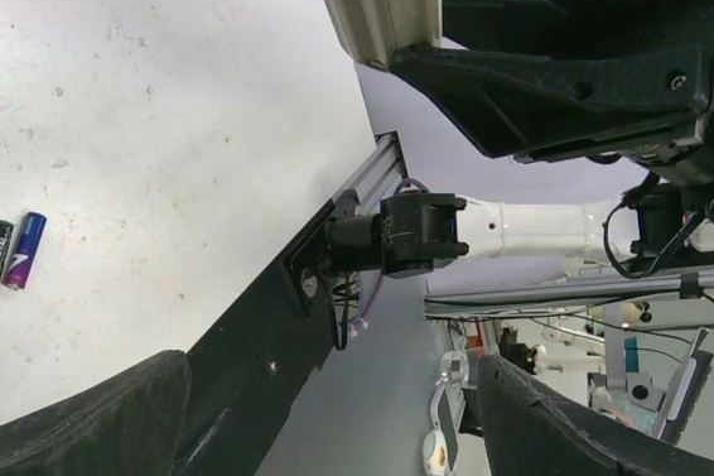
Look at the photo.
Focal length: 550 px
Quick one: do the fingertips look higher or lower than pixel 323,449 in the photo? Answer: The fingertips are higher in the photo.
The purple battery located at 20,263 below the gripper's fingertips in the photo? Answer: No.
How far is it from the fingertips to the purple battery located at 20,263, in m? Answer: The gap is 0.225 metres.
